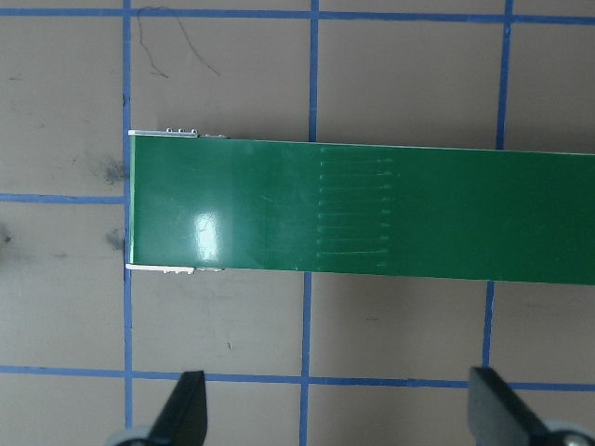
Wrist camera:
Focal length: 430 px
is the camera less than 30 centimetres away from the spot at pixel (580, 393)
No
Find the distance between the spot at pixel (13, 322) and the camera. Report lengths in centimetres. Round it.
58 centimetres
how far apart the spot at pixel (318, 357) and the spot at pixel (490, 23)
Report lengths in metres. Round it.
0.49 metres
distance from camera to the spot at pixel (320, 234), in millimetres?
497 millimetres
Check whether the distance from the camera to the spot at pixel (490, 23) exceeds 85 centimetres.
No
